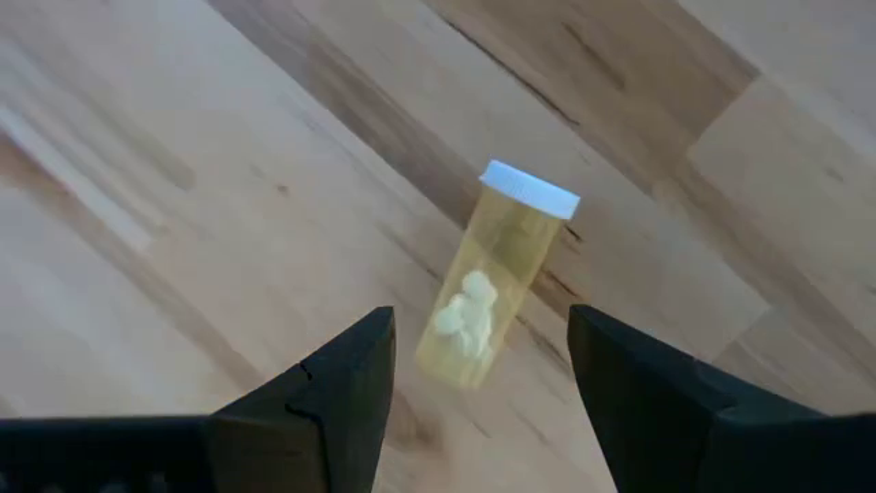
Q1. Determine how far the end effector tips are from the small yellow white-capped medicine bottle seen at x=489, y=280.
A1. Close to 2.9 centimeters.

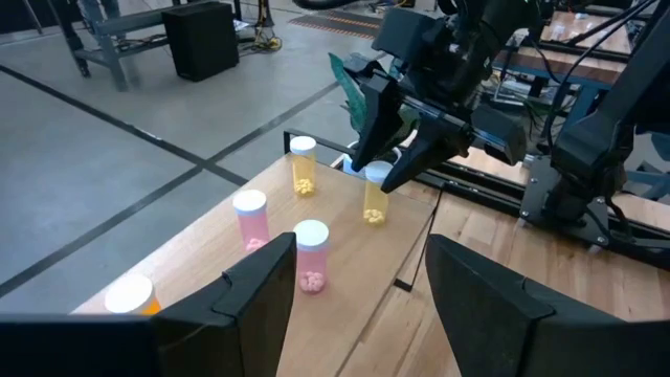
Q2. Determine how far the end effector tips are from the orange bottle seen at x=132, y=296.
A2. Close to 17.0 centimeters.

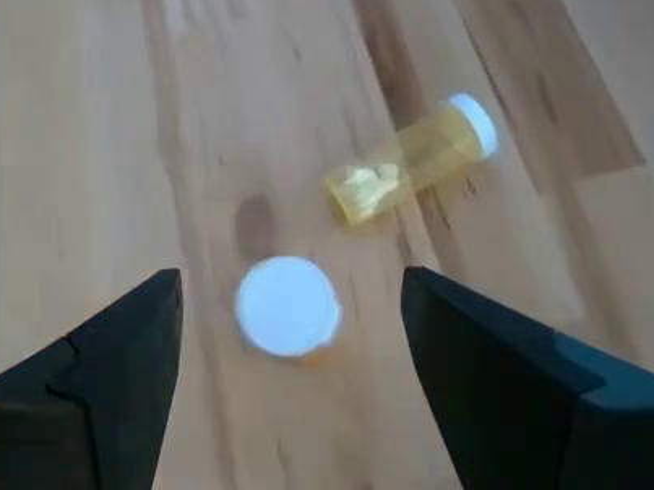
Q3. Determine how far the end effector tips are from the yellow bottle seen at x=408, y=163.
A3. Close to 11.7 centimeters.

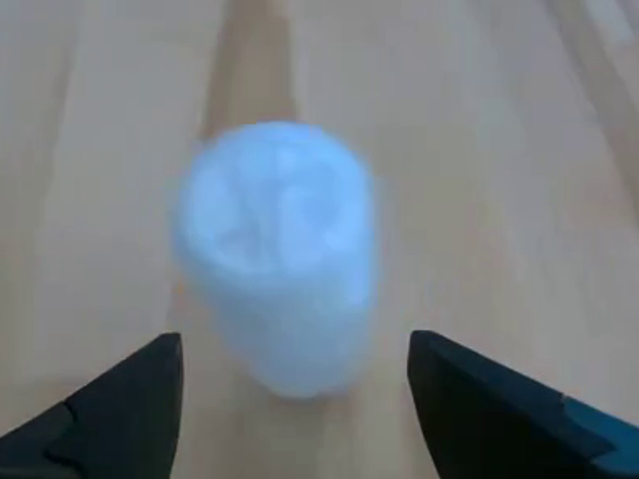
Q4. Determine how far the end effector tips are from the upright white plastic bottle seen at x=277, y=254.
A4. Close to 3.1 centimeters.

